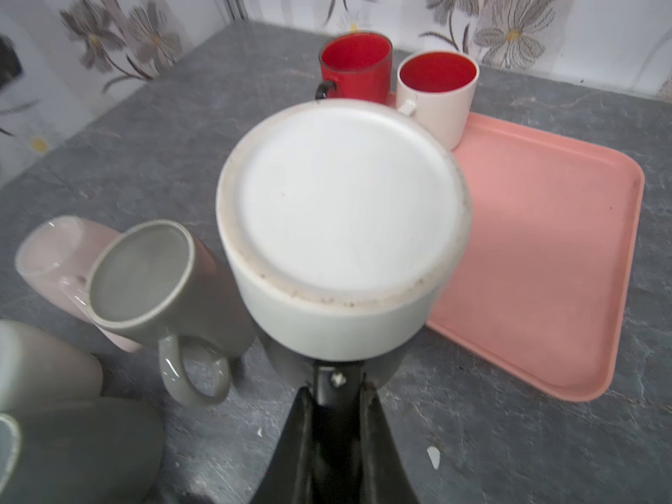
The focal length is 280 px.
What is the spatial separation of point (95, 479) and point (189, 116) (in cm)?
45.8

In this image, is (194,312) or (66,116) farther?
(66,116)

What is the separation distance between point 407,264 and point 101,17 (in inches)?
28.32

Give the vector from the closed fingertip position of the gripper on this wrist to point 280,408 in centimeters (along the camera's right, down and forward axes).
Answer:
(-4.5, 7.6, 14.7)

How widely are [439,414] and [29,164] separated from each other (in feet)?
2.356

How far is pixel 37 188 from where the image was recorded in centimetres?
42.8

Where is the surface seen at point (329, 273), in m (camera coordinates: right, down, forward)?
(-0.001, 0.004, 0.065)

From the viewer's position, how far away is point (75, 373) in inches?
9.67

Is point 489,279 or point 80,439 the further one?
point 489,279

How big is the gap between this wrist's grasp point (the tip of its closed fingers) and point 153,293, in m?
0.143

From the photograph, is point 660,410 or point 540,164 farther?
point 540,164

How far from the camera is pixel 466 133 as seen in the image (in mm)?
361

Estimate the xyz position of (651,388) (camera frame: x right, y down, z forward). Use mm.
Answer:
(236, 96, 216)

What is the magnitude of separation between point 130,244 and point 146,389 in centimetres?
14.4

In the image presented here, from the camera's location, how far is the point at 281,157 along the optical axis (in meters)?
0.080

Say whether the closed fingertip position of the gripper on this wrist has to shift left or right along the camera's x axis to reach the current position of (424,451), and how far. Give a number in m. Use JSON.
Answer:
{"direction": "right", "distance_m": 0.067}

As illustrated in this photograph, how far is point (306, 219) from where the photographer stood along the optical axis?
7.2 cm

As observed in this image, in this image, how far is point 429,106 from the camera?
11.42 inches

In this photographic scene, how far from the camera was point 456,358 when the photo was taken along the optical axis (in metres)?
0.244

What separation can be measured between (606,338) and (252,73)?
0.594 metres

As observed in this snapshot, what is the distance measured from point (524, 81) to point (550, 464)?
43.8 cm

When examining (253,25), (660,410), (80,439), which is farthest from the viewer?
(253,25)

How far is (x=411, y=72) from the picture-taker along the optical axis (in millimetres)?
323

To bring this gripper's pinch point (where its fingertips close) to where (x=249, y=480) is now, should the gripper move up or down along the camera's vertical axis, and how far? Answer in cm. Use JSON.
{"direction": "down", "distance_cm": 11.6}

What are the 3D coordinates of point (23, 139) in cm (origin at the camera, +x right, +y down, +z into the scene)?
(-52.7, -17.7, 47.2)

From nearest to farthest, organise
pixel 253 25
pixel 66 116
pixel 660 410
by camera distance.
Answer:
pixel 660 410, pixel 66 116, pixel 253 25

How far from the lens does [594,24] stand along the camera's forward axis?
36.9 centimetres
